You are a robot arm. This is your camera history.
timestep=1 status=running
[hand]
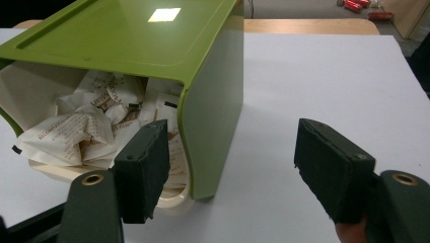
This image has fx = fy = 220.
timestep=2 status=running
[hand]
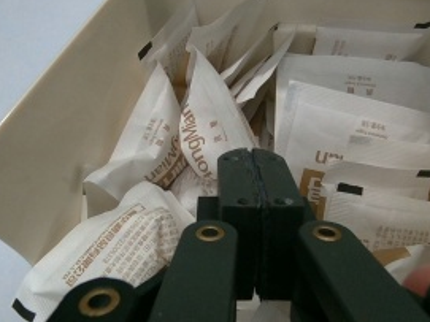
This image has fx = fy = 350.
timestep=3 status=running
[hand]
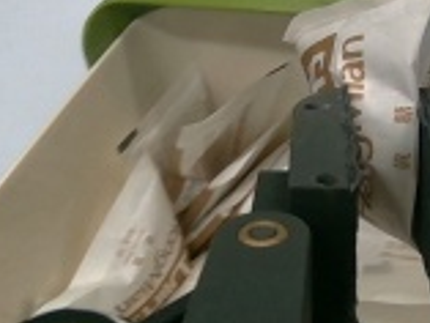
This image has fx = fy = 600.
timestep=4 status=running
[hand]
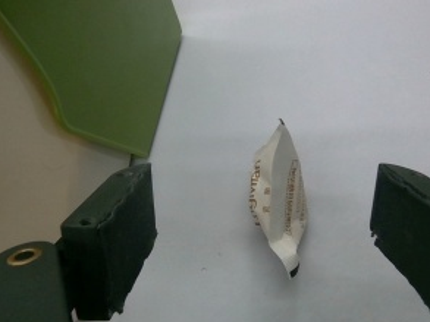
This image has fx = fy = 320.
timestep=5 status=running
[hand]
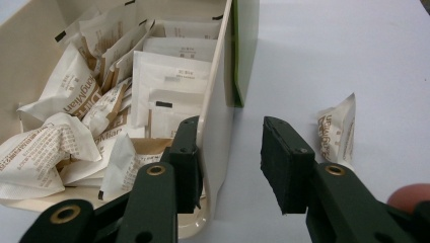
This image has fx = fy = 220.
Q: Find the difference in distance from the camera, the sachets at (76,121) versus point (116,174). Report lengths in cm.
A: Approx. 5.1 centimeters
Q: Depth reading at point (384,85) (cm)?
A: Approx. 21.4 centimeters
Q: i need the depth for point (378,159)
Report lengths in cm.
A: Approx. 17.2 centimeters
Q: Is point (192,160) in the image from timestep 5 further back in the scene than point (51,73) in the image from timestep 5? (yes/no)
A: No
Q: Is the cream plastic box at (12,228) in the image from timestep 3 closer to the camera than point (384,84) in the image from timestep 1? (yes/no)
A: Yes
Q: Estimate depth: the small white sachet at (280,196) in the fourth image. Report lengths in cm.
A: Approx. 13.4 centimeters
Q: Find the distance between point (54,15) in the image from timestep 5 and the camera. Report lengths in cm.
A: Approx. 15.5 centimeters
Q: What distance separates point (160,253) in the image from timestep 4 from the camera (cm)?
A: Approx. 15.9 centimeters
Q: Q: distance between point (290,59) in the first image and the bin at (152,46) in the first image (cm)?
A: Approx. 24.0 centimeters
